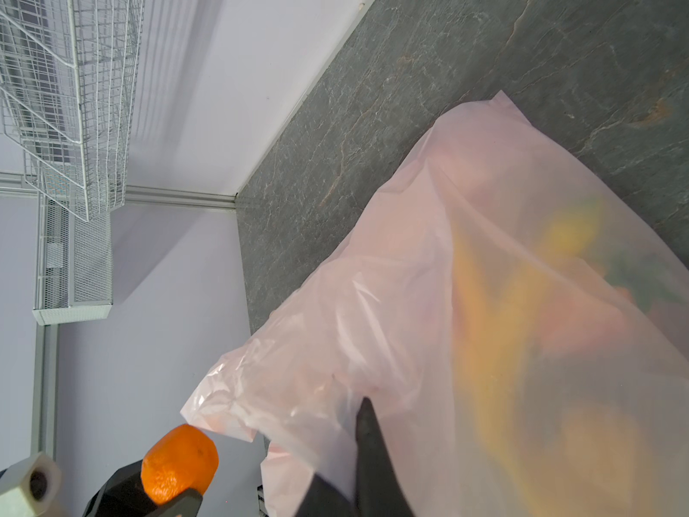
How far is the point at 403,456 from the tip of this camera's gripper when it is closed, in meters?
0.021

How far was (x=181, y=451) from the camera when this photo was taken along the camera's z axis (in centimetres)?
23.6

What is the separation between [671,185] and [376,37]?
338 mm

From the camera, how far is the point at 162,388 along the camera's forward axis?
67.3 centimetres

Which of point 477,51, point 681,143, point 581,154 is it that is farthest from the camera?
point 477,51

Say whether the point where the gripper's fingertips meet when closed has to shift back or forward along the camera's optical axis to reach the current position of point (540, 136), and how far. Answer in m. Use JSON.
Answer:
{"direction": "forward", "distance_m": 0.131}

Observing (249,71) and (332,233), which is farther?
(249,71)

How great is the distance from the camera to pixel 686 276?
0.578 feet

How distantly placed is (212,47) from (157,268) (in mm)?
498

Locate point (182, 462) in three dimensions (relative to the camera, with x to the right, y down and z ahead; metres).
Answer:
(-0.127, 0.149, 0.231)

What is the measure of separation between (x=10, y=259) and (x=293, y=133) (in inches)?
25.41

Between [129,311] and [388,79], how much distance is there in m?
0.713

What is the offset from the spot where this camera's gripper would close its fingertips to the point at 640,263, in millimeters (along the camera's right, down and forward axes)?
(198, -46, 96)

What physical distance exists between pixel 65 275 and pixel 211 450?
576mm

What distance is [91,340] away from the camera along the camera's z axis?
634mm

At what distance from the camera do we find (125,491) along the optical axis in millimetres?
254

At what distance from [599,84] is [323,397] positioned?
0.898 ft

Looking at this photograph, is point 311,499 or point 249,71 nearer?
point 311,499

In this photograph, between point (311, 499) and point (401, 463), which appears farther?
point (401, 463)

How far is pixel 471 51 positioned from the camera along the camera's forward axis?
0.904 feet

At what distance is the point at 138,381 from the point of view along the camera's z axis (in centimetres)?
65.5

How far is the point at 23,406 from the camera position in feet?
1.873

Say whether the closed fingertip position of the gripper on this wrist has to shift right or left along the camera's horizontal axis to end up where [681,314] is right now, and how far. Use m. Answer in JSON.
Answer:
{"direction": "right", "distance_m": 0.209}

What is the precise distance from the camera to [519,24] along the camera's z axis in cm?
24.4

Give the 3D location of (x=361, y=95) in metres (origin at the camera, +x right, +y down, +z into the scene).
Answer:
(0.024, -0.208, 0.393)

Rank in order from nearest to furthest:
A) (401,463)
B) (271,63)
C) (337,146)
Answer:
(401,463)
(337,146)
(271,63)

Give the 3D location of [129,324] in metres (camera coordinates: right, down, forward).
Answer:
(-0.492, 0.139, 0.671)
